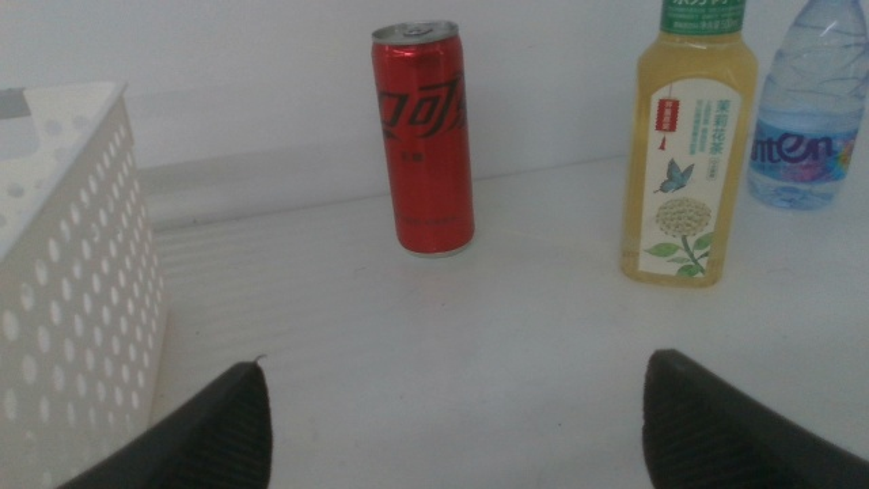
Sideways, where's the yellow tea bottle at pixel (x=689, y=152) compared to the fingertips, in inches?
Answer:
Right by 5.2 in.
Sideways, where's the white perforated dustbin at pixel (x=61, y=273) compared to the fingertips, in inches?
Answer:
Left by 5.5 in.
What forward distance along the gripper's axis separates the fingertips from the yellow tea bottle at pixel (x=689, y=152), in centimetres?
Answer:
22.3 cm.
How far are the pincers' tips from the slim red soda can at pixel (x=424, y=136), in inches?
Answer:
10.6 in.
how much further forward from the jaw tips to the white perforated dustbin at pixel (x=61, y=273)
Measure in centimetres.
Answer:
10.6 cm.
